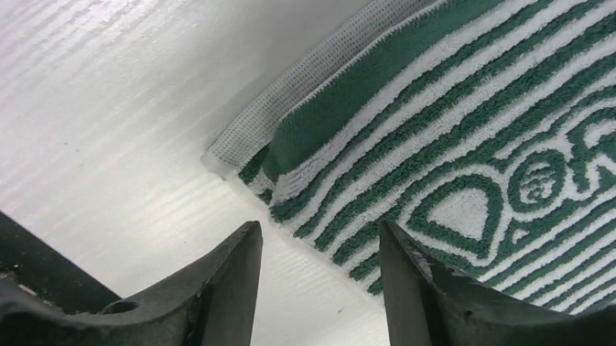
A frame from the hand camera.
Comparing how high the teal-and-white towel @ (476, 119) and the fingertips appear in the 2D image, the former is higher.
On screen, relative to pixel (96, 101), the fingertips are lower.
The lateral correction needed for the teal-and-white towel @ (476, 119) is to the right.
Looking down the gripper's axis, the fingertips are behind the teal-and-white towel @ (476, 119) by 4.3 cm.
